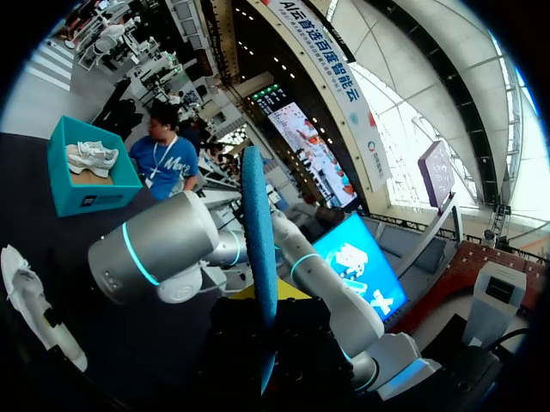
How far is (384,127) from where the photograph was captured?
15.791ft

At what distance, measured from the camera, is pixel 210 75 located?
557.5 centimetres

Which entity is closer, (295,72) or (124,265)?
(124,265)

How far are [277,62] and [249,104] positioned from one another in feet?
6.951

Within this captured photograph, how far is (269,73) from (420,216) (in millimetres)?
7499

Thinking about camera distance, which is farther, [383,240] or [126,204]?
[383,240]

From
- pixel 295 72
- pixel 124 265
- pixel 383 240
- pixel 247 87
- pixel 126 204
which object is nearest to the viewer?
pixel 124 265

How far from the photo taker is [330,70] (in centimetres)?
457.6

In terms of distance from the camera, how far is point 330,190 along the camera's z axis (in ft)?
21.209

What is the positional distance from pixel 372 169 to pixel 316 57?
14.265 ft

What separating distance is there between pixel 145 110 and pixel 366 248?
565.1cm

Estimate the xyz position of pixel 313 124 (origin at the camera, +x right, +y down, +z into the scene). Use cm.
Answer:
(155.0, -331.7, 639.5)

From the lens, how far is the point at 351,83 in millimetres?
4736

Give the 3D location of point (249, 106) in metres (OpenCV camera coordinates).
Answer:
(-0.955, -4.219, 6.452)

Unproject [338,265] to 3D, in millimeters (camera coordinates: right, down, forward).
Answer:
(527, 450, 1365)

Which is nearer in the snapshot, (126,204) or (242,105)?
(126,204)

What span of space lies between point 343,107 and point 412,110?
7.892ft

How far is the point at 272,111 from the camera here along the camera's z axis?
6366 mm

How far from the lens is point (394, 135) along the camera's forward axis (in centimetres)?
454.8

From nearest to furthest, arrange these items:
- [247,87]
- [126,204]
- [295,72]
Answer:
[126,204] → [295,72] → [247,87]

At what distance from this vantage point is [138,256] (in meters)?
0.164

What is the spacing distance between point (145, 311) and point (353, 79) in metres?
7.195

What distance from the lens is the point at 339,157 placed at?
6362mm
